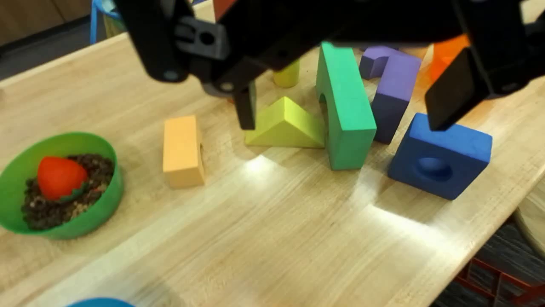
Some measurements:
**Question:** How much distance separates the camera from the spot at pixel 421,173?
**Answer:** 359 mm

